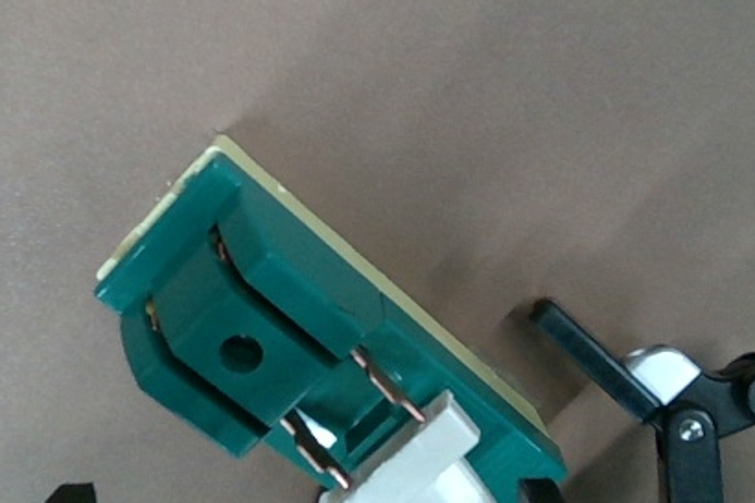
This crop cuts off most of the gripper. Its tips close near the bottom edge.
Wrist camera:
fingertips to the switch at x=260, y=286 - 2.2 in
